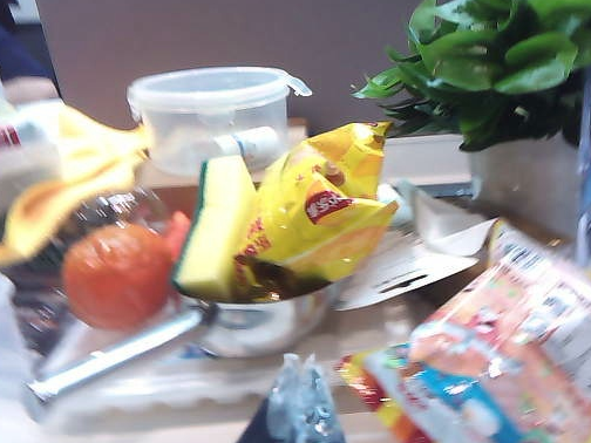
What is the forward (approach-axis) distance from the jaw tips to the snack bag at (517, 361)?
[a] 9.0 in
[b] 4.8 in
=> [b] 4.8 in
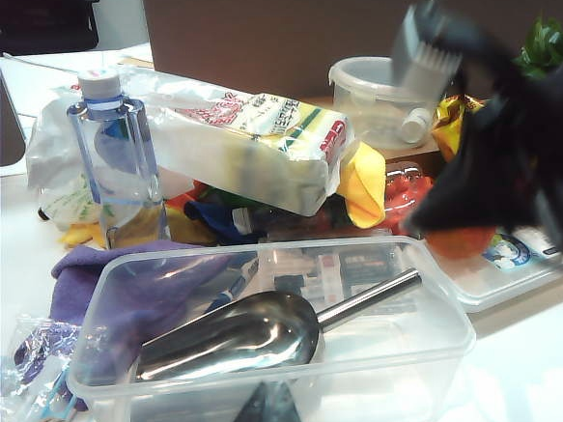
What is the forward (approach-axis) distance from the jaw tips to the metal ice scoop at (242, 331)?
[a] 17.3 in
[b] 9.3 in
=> [b] 9.3 in
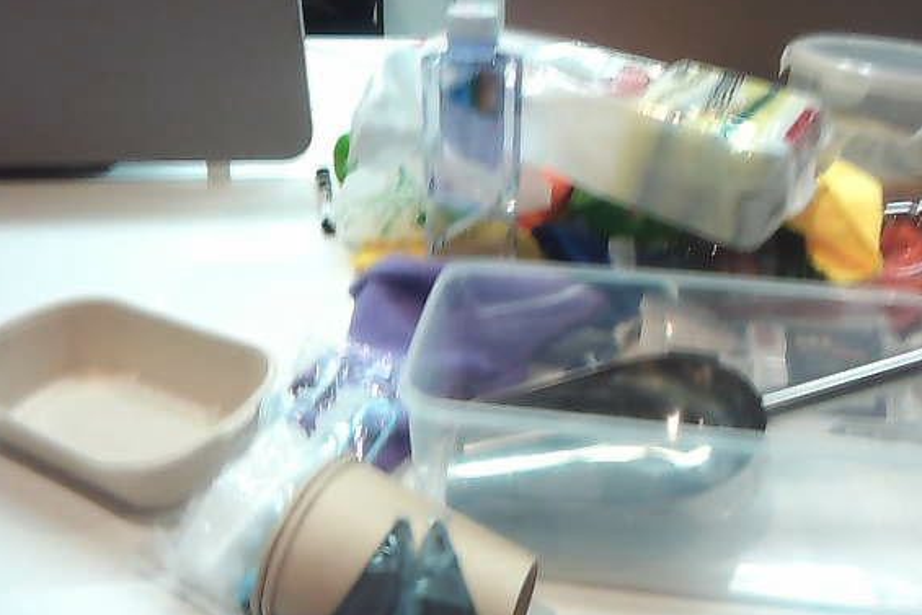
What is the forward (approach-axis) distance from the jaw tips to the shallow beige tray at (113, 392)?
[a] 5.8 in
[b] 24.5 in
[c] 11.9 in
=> [c] 11.9 in
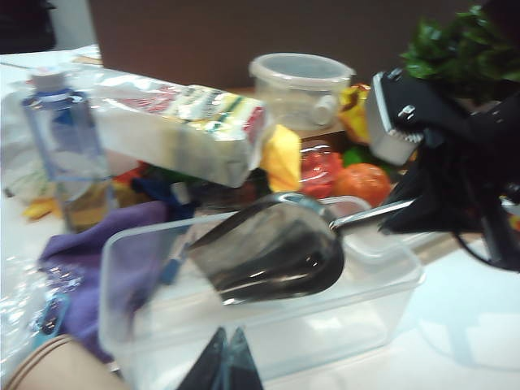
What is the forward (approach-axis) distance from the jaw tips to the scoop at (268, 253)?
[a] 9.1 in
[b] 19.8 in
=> [a] 9.1 in
